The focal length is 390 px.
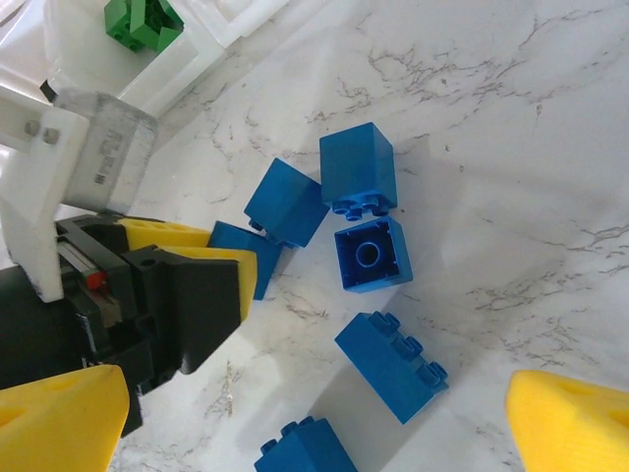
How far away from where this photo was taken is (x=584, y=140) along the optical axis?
6.94 inches

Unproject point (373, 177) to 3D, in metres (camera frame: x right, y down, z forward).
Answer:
(0.030, -0.031, 0.193)

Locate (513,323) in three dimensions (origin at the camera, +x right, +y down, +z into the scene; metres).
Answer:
(0.091, 0.038, 0.176)

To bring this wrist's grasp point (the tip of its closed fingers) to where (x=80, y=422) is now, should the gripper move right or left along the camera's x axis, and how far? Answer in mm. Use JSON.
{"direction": "left", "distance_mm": 47}

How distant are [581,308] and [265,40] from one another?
0.276m

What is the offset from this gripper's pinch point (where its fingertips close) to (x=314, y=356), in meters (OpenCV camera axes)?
(0.000, 0.032, 0.131)

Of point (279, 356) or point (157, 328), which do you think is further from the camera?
point (279, 356)

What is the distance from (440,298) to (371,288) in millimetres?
35

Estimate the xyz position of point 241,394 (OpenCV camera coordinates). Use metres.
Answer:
(-0.046, 0.099, 0.244)

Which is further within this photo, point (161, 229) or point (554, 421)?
point (161, 229)

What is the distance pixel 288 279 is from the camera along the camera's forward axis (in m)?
0.244

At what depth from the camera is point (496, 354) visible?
176 mm

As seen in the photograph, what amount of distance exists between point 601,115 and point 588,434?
163 mm

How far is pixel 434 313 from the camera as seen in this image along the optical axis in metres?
0.194

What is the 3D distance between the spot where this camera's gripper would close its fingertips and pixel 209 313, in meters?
0.098

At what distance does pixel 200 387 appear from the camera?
10.33 inches

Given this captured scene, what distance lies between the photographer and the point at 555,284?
171 mm

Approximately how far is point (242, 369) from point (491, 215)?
174 mm

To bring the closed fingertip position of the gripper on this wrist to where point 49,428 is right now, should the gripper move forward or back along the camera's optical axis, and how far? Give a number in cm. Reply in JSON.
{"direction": "back", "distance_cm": 2.5}

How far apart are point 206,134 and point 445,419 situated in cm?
26.3

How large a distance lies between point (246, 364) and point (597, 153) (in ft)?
0.726

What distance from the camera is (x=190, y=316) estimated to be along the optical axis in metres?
0.169

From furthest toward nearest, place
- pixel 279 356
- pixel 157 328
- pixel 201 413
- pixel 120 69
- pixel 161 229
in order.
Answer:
1. pixel 120 69
2. pixel 201 413
3. pixel 279 356
4. pixel 161 229
5. pixel 157 328

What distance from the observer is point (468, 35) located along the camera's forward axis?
0.708 ft

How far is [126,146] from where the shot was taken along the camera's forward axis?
0.151m

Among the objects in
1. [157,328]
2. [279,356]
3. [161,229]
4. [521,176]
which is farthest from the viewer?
[279,356]
